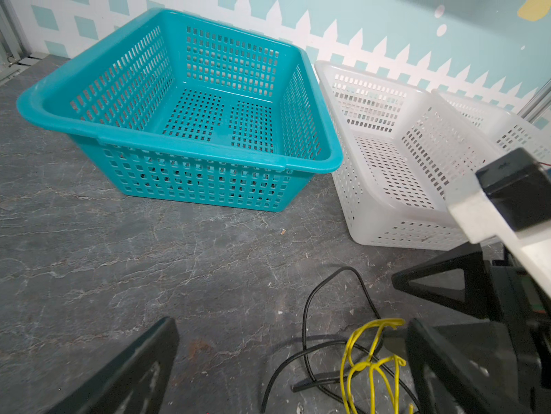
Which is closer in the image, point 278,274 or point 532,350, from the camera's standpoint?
point 532,350

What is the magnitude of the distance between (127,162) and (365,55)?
1.694ft

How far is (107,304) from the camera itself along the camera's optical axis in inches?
8.03

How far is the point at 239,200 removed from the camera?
0.888 ft

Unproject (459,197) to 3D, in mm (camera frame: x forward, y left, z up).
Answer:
(126, -106, 5)

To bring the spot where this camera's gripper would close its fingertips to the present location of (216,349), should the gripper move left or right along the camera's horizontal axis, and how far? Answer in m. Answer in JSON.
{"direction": "left", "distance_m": 0.053}

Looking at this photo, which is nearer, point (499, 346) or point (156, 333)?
point (156, 333)

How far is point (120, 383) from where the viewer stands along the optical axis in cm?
7.4

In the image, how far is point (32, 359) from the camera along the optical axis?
175 millimetres

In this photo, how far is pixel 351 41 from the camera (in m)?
0.474

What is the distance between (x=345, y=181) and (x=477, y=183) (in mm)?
170

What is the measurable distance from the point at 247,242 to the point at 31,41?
0.552 metres

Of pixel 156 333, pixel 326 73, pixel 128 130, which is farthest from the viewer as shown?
pixel 326 73

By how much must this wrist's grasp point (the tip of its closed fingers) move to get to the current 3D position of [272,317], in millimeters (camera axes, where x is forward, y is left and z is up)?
(126, 7, -49)

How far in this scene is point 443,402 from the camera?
0.068 metres

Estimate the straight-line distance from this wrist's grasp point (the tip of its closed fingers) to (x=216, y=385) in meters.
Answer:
0.128

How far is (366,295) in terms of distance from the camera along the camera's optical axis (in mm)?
254

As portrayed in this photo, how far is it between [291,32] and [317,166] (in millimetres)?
390

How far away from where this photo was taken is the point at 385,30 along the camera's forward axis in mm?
463

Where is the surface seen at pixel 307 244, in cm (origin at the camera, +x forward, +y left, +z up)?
(28.1, -4.0, -4.2)

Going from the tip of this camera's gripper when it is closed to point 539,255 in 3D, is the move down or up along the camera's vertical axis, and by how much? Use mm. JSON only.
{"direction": "up", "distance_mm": 25}

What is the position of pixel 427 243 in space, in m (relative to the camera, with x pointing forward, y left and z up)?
(0.280, -0.192, -0.042)

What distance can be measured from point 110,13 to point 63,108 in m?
0.352

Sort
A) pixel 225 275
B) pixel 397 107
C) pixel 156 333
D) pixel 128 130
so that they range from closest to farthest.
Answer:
pixel 156 333 < pixel 128 130 < pixel 225 275 < pixel 397 107

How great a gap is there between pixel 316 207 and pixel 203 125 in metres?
0.224

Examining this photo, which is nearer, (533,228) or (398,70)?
(533,228)

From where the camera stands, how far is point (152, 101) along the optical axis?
0.355m
